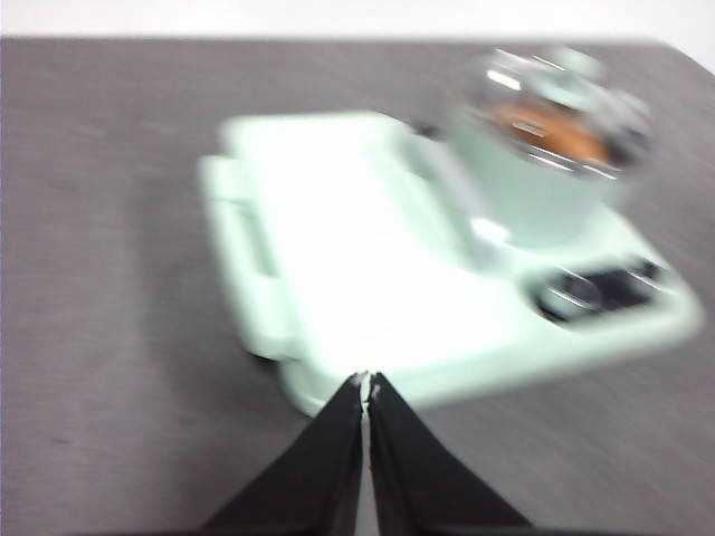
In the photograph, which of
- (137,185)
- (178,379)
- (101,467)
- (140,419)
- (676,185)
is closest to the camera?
(101,467)

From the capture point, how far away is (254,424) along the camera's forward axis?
0.352m

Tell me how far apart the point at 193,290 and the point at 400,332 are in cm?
19.0

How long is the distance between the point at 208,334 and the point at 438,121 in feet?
1.308

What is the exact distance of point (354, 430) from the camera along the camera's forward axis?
9.7 cm

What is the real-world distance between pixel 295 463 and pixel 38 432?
0.321 m

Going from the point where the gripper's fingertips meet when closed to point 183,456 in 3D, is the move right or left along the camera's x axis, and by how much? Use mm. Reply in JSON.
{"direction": "left", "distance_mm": 119}

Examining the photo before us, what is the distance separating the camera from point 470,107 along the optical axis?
1.304 feet

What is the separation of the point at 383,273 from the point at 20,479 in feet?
0.839

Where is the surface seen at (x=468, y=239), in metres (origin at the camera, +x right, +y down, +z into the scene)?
(0.072, -0.020, 0.353)

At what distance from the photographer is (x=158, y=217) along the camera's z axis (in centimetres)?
45.8

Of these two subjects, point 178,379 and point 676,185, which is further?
point 676,185

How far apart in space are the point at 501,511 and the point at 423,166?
1.151ft

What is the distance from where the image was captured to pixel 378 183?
1.327 feet

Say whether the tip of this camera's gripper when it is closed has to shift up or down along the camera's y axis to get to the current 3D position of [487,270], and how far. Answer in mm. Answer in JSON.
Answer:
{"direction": "up", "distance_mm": 28}

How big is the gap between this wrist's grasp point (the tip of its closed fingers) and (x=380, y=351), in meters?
0.183

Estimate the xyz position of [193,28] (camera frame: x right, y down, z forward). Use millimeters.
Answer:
(-227, -317, 673)

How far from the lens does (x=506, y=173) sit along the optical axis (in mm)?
392

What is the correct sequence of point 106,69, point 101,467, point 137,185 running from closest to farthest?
point 101,467 → point 137,185 → point 106,69

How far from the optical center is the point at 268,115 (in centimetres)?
58.7

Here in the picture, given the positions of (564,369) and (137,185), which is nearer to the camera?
(564,369)

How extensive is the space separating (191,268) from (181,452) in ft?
0.512

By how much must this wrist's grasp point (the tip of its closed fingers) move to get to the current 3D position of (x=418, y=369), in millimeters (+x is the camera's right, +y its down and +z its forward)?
(31, 32, 187)

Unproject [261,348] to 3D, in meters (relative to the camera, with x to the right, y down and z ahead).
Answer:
(-0.064, 0.050, 0.314)

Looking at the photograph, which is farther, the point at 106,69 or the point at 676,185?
the point at 676,185

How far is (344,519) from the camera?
0.308ft

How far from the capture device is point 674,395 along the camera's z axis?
1.403ft
